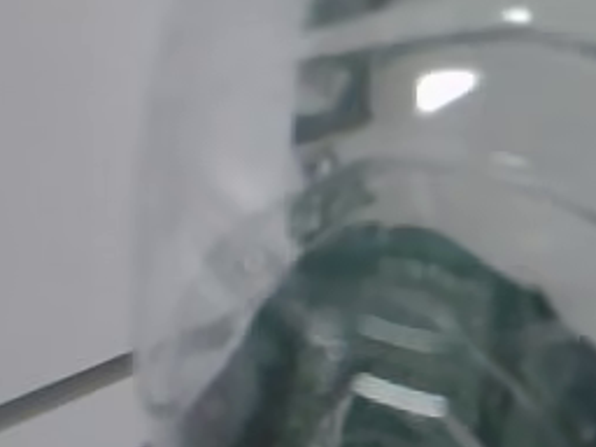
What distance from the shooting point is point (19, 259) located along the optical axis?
1.248 ft

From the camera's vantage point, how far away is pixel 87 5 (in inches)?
15.14

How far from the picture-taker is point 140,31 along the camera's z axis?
393mm

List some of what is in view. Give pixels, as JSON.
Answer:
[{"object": "bottle", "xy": [562, 240]}]

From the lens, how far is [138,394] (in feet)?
1.303

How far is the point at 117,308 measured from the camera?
395 mm

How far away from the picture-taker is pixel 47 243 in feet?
1.261

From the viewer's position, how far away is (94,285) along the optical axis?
391 mm

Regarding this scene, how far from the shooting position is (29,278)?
1.255 ft
